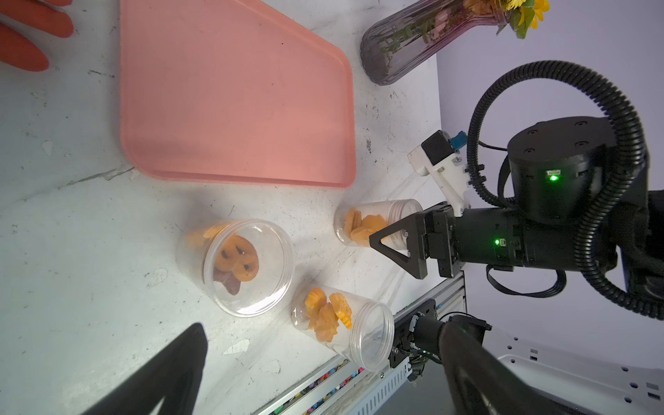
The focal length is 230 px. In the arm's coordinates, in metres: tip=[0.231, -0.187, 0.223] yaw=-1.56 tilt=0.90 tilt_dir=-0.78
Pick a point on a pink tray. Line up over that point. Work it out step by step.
Pink tray: pixel (236, 87)
Where the gripper would land: (198, 273)
Error right in the picture ≈ 0.028 m
Error up in the picture ≈ 0.205 m
Picture right, in the arm's axes = (cos(yaw), sin(yaw)) = (cos(-1.56), sin(-1.56)) = (0.011, -1.000)
Picture up, in the arm's axes = (-sin(yaw), cos(yaw)) = (1.000, 0.011)
Move = error right * picture right + error up * picture up = 0.028 * (0.011, -1.000) + 0.205 * (1.000, 0.011) = (0.205, -0.026) m
Target = tip + move = (0.231, -0.187) + (0.205, -0.026) = (0.436, -0.213) m
Distance to move = sqrt(0.205^2 + (-0.026)^2) = 0.207 m
Lined up before the move (within 0.02 m)? 0.207 >= 0.02, so no
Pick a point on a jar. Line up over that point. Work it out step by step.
Jar: pixel (344, 320)
Where the gripper would land: (198, 273)
Error right in the picture ≈ 0.132 m
Error up in the picture ≈ -0.053 m
Picture right, in the arm's axes = (cos(yaw), sin(yaw)) = (cos(-1.56), sin(-1.56)) = (0.011, -1.000)
Picture up, in the arm's axes = (-sin(yaw), cos(yaw)) = (1.000, 0.011)
Move = error right * picture right + error up * picture up = 0.132 * (0.011, -1.000) + (-0.053) * (1.000, 0.011) = (-0.052, -0.133) m
Target = tip + move = (0.231, -0.187) + (-0.052, -0.133) = (0.179, -0.320) m
Distance to move = sqrt((-0.052)^2 + (-0.133)^2) = 0.143 m
Lined up before the move (within 0.02 m)? 0.143 >= 0.02, so no
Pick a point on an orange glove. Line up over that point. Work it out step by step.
Orange glove: pixel (56, 23)
Where the gripper would land: (198, 273)
Error right in the picture ≈ -0.114 m
Error up in the picture ≈ 0.190 m
Picture right, in the arm's axes = (cos(yaw), sin(yaw)) = (cos(-1.56), sin(-1.56)) = (0.011, -1.000)
Picture up, in the arm's axes = (-sin(yaw), cos(yaw)) = (1.000, 0.011)
Move = error right * picture right + error up * picture up = -0.114 * (0.011, -1.000) + 0.190 * (1.000, 0.011) = (0.189, 0.116) m
Target = tip + move = (0.231, -0.187) + (0.189, 0.116) = (0.420, -0.071) m
Distance to move = sqrt(0.189^2 + 0.116^2) = 0.222 m
Lined up before the move (within 0.02 m)? 0.222 >= 0.02, so no
